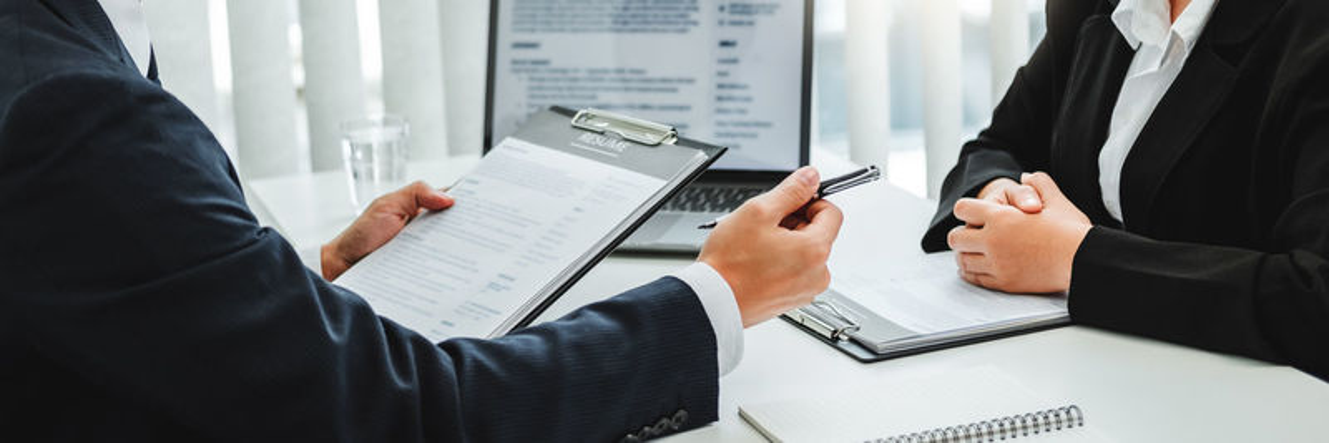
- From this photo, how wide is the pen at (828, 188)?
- 0.01 meters.
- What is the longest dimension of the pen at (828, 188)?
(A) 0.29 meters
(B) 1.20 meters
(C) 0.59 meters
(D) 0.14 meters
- D
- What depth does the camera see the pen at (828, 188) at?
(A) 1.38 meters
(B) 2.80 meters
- A
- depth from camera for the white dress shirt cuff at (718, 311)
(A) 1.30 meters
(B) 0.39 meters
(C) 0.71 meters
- A
